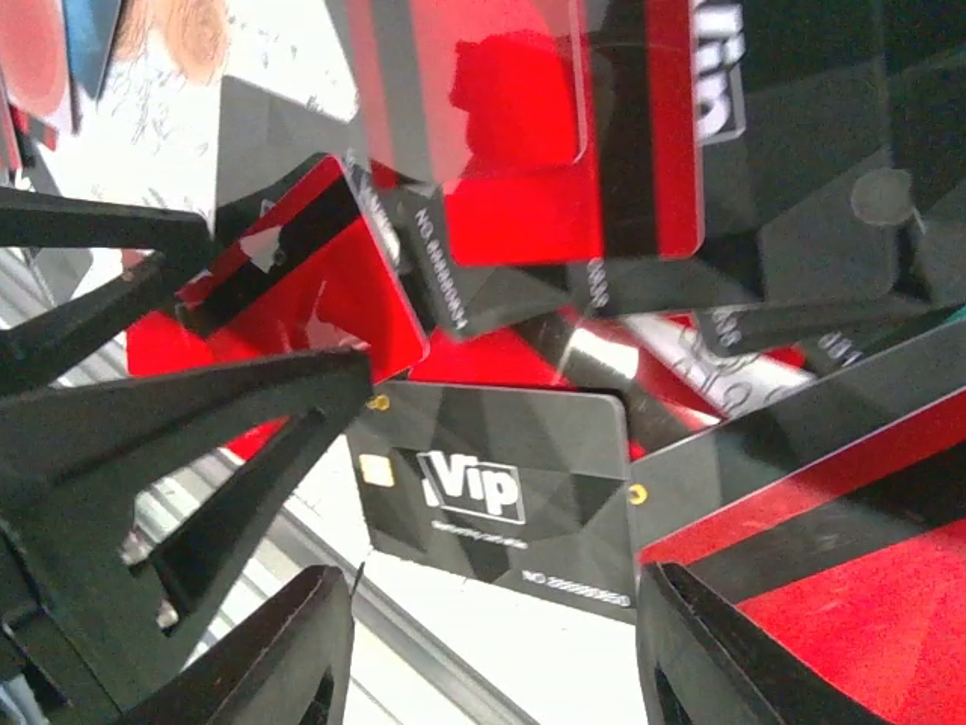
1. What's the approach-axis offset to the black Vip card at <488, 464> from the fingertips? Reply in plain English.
I'd say 5.9 centimetres.
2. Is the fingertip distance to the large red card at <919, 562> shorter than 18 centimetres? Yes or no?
Yes
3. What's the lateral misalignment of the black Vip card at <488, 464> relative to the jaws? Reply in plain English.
Close to 0.4 centimetres left.
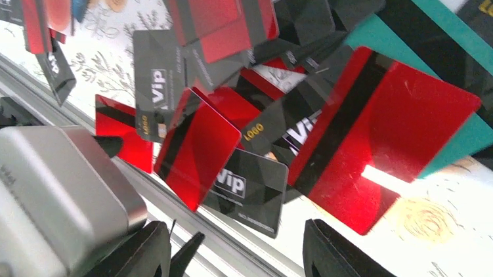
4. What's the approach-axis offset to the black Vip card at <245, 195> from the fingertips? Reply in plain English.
I'd say 8.3 centimetres.
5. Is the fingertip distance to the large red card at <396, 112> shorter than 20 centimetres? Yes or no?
Yes
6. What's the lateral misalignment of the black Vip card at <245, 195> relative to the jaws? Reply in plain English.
Close to 0.4 centimetres right.
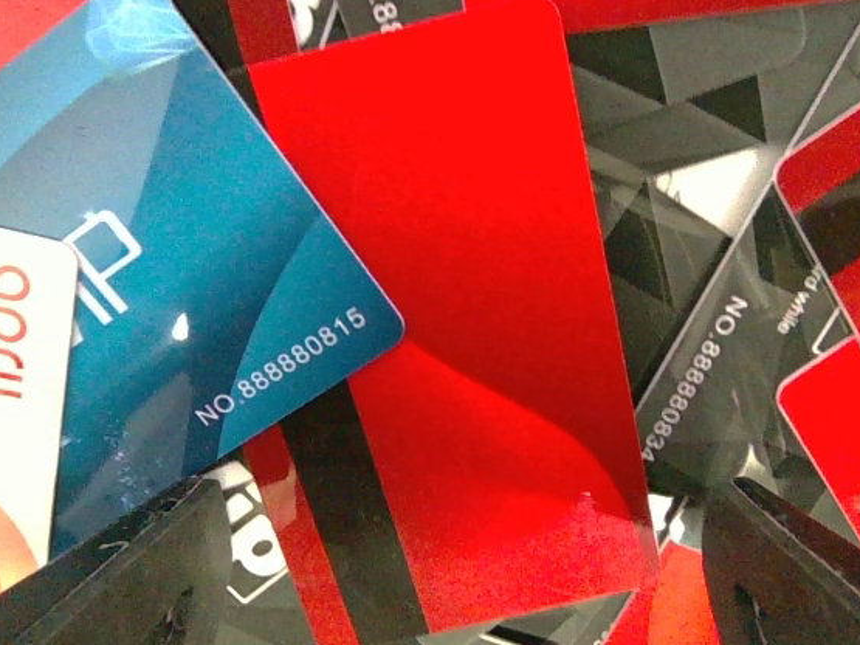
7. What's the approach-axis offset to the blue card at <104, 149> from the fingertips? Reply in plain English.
I'd say 0.5 centimetres.
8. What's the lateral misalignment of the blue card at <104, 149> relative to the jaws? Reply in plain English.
Close to 4.4 centimetres left.
